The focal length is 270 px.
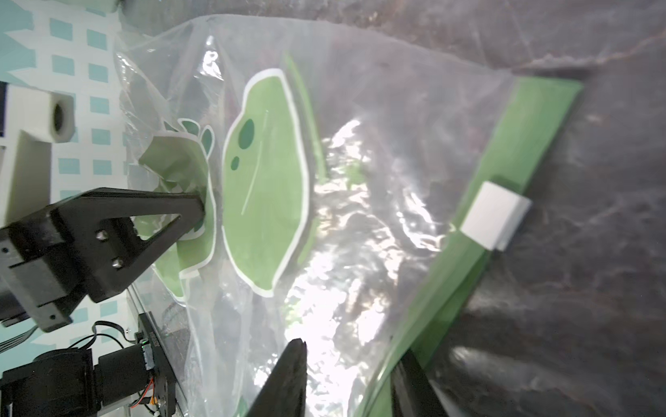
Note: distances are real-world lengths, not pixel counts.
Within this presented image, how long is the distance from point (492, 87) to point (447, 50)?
0.063 ft

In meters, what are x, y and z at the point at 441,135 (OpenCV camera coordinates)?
(0.036, -0.022, 0.086)

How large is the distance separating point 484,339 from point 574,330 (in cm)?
2.3

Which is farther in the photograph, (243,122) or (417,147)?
(243,122)

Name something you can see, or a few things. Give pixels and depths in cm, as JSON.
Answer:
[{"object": "green zipper strip", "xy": [522, 140], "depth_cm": 7.0}, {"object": "white slider", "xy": [495, 215], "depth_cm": 7.4}]

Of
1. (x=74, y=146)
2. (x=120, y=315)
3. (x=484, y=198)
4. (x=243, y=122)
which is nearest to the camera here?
(x=484, y=198)

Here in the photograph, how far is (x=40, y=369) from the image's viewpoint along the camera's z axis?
1.133 feet

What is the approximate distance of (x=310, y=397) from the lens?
14.3 centimetres

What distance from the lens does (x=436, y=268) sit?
3.55 inches

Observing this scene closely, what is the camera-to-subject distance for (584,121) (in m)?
0.06

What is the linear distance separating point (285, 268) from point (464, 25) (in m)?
0.13

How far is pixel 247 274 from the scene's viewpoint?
0.602 feet

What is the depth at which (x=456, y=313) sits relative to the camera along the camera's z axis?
8.6cm

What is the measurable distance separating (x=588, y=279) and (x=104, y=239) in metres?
0.26

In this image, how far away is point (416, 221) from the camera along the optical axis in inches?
3.73

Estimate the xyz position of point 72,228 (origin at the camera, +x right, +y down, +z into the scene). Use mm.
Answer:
(-174, 13, 190)

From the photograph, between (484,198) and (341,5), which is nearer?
(484,198)

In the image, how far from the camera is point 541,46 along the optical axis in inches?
2.61
